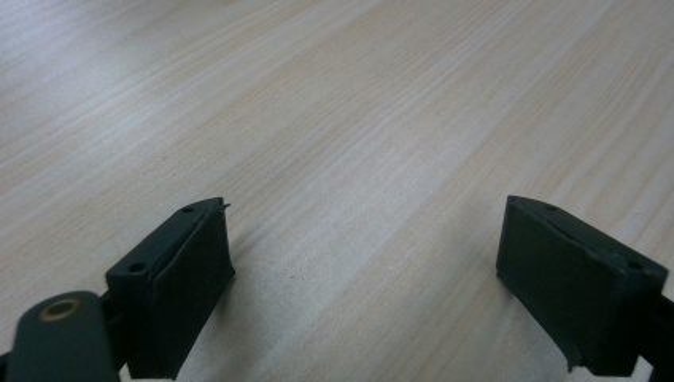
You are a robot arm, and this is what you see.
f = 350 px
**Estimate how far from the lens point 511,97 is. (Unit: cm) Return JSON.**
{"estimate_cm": 13.8}

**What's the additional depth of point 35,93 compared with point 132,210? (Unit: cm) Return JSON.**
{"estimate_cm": 2.4}

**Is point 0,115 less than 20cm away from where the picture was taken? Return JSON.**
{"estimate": true}

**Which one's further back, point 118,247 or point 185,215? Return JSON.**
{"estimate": "point 118,247"}

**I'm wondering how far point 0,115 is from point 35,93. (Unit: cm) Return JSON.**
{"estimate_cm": 1.4}

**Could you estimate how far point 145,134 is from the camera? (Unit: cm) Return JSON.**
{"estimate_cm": 12.7}

